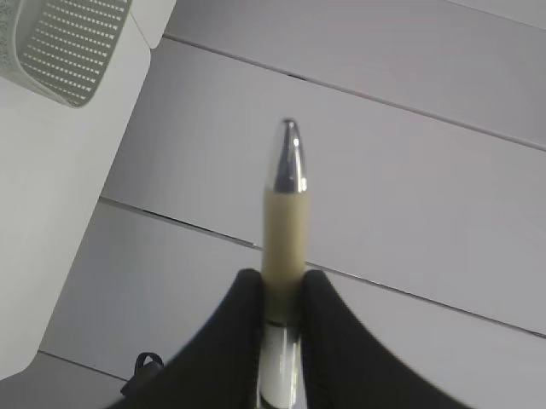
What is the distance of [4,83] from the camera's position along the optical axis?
18.16 inches

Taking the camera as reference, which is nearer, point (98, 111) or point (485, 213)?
point (98, 111)

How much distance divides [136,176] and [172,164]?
0.285ft

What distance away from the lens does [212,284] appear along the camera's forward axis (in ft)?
3.070

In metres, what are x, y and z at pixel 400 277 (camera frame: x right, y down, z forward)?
(0.280, 0.191, 0.927)

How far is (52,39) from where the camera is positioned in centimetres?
47.9

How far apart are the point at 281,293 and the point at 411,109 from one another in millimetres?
934

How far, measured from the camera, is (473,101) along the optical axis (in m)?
0.959

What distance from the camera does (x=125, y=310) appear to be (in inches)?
37.11

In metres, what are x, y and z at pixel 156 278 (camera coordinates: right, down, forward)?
(-0.261, 0.196, 0.942)

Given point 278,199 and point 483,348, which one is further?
point 483,348

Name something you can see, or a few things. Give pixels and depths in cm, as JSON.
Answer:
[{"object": "pen", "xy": [283, 221], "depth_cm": 9.7}]

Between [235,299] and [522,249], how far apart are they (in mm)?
1000

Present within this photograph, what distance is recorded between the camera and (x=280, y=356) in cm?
11.4

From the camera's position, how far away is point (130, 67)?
2.458 feet

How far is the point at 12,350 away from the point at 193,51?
0.694 m

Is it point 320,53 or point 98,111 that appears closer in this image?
point 98,111

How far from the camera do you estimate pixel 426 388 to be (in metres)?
0.067
